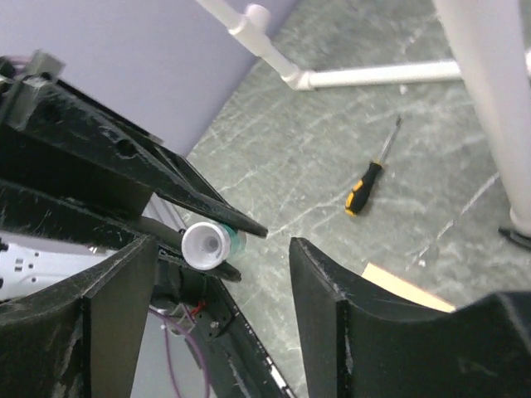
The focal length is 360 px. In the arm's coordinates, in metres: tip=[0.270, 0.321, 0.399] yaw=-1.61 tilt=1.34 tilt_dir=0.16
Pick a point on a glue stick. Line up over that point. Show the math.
Glue stick: at (212, 244)
Spot straight below the gripper: (446, 309)
Offset right in the picture ≈ -0.013 m
Offset up in the picture ≈ 0.003 m
Picture right, in the arm's axes = (cos(yaw), sin(yaw)) = (cos(-1.61), sin(-1.61)) = (-0.039, -0.999)
Picture up, in the arm's axes = (-sin(yaw), cos(yaw)) = (0.999, -0.039)
Move = offset right × picture right + offset up × picture up = -0.013 × (-0.039, -0.999) + 0.003 × (0.999, -0.039) = (0.004, 0.013) m
Target = tip + move = (0.270, 0.321) + (0.004, 0.013) = (0.274, 0.334) m
Length of the move = √(0.004² + 0.013²) = 0.014 m
Already lined up (within 0.02 m)? 0.014 < 0.02, so yes
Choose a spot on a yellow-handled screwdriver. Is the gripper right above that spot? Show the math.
Yellow-handled screwdriver: at (359, 194)
Spot straight below the gripper: (446, 309)
Offset right in the picture ≈ -0.074 m
Offset up in the picture ≈ 0.160 m
Picture right, in the arm's axes = (cos(yaw), sin(yaw)) = (cos(-1.61), sin(-1.61)) = (-0.039, -0.999)
Picture up, in the arm's axes = (-sin(yaw), cos(yaw)) = (0.999, -0.039)
Move = offset right × picture right + offset up × picture up = -0.074 × (-0.039, -0.999) + 0.160 × (0.999, -0.039) = (0.163, 0.068) m
Target = tip + move = (0.270, 0.321) + (0.163, 0.068) = (0.433, 0.389) m
Length of the move = √(0.163² + 0.068²) = 0.177 m
Lined up (within 0.02 m)? 0.177 ≥ 0.02, so no
